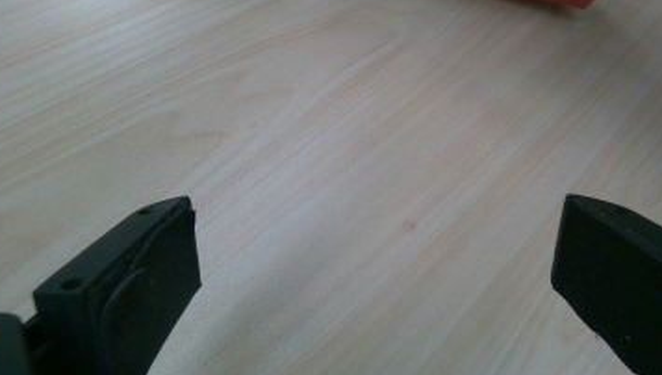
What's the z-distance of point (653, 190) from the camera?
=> 8.3 inches.
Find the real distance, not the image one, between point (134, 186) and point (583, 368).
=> Somewhere around 8.0 inches.
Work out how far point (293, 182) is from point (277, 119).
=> roughly 1.3 inches
